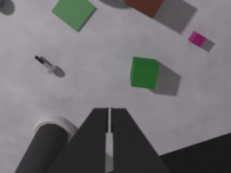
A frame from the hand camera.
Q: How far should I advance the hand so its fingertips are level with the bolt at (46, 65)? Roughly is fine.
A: Roughly 11 inches
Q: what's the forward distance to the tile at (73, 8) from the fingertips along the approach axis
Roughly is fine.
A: Roughly 11 inches
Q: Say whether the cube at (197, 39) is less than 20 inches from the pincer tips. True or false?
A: True
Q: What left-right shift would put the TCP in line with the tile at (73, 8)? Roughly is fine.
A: Left: 3 inches
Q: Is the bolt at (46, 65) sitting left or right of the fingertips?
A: Left
